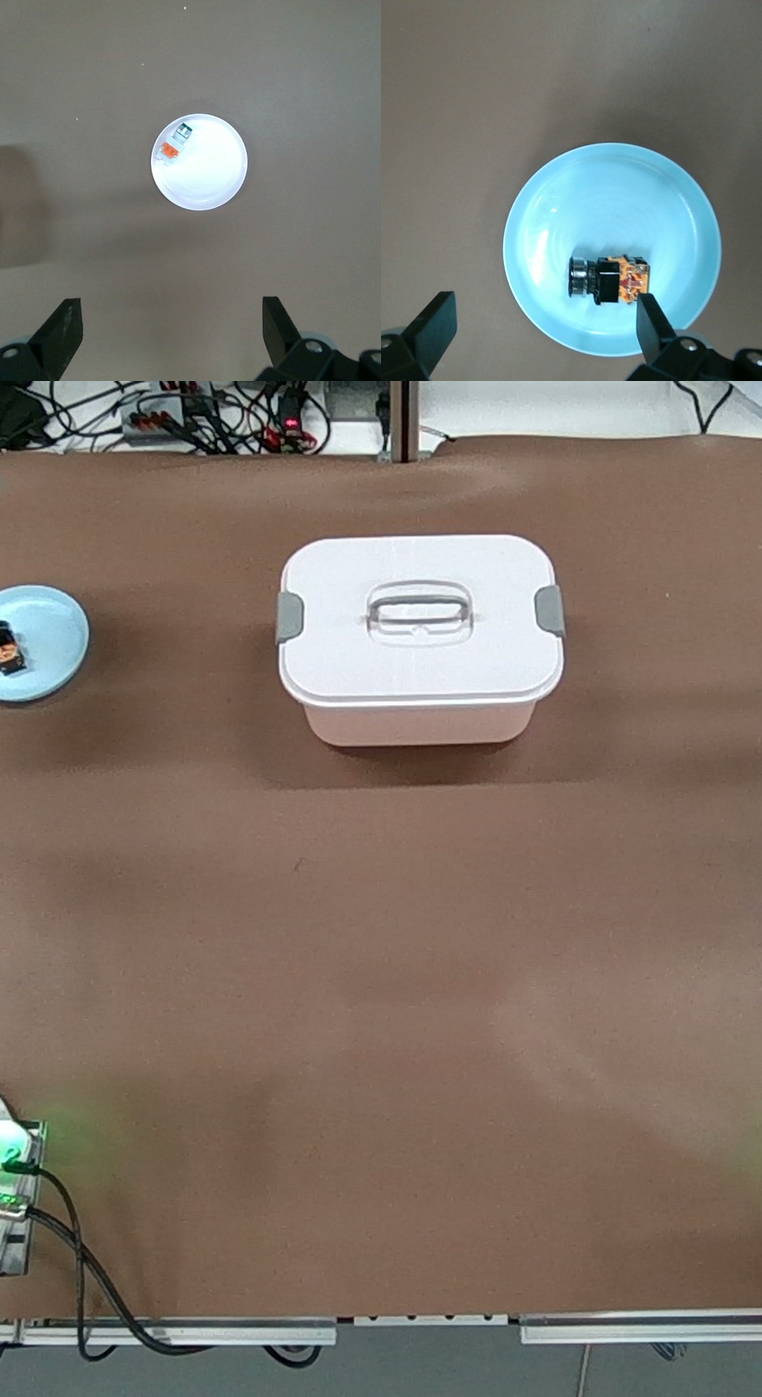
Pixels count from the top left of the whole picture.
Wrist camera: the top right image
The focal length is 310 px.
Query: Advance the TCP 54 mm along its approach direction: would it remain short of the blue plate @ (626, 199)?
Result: Yes
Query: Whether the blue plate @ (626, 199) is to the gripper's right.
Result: Yes
